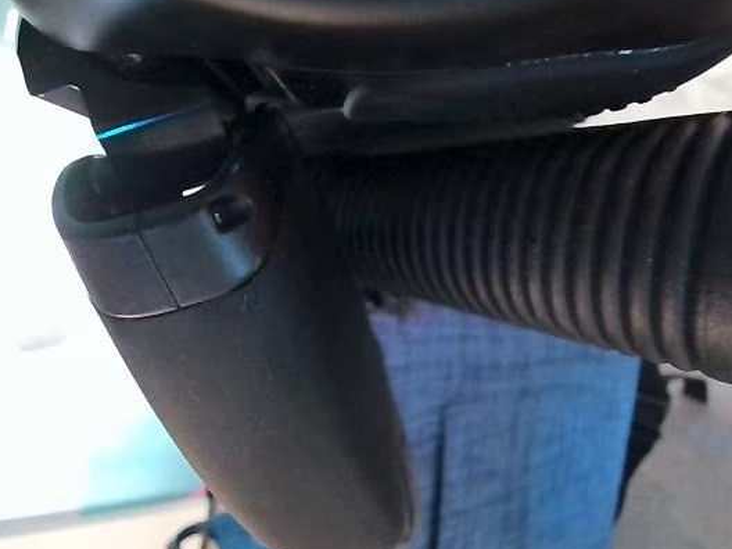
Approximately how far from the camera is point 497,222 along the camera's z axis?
68 millimetres

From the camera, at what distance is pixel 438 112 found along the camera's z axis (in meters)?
0.06

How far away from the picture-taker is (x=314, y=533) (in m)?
0.08

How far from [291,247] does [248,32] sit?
0.03m

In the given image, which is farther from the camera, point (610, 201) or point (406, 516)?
point (406, 516)

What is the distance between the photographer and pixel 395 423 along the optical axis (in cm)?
8.2

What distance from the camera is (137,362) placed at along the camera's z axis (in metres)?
0.06

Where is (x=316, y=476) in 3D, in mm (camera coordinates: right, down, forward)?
(-9, 36, 73)

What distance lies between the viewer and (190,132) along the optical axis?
2.12 inches

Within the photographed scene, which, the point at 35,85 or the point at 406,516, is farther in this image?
the point at 406,516

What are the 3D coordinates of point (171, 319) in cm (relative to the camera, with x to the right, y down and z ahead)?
(-2.8, 0.7, 6.1)

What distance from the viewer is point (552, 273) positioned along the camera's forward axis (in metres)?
0.06

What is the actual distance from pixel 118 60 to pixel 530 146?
2.34 inches

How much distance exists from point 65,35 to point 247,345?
0.144 ft

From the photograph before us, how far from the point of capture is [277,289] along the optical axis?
61 millimetres

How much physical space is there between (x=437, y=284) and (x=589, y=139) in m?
0.03

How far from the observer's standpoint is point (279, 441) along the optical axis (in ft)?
0.23

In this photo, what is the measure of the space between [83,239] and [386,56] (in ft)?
0.14

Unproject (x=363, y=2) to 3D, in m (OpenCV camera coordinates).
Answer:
(0.000, -0.028, 0.044)

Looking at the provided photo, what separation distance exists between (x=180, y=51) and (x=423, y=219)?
0.146 ft
